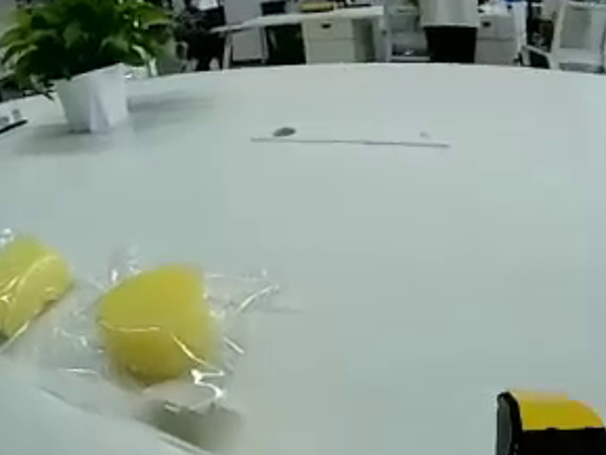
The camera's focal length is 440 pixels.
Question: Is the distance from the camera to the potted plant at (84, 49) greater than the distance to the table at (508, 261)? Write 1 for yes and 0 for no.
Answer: 1

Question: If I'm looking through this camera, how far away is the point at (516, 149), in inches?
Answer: Looks like 20.9 in.

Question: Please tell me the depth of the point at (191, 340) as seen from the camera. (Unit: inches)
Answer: About 9.8 in.

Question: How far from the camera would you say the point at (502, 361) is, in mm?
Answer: 254 mm or so.

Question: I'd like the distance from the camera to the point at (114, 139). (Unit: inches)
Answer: About 29.9 in.

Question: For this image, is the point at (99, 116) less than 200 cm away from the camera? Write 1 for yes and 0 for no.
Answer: 1

